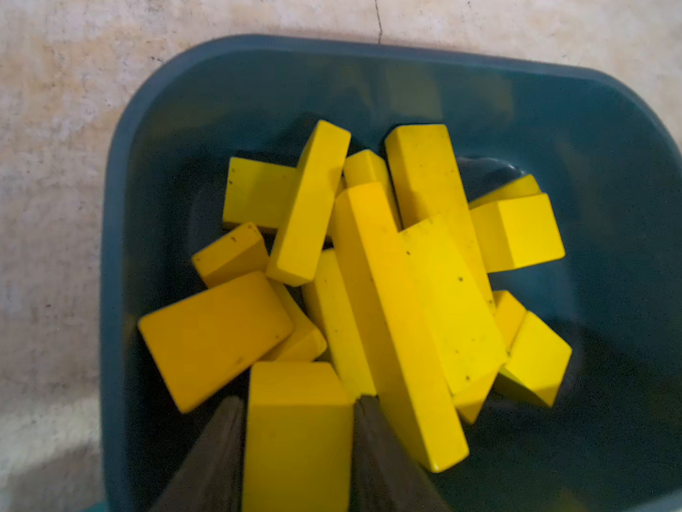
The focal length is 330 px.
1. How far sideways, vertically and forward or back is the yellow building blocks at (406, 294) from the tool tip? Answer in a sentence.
Go 3.7 cm right, 1.9 cm up and 2.8 cm forward.
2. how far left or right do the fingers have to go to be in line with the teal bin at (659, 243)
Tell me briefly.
17.9 cm right, approximately.
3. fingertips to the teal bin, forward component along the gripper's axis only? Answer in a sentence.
That'd be 7.8 cm.
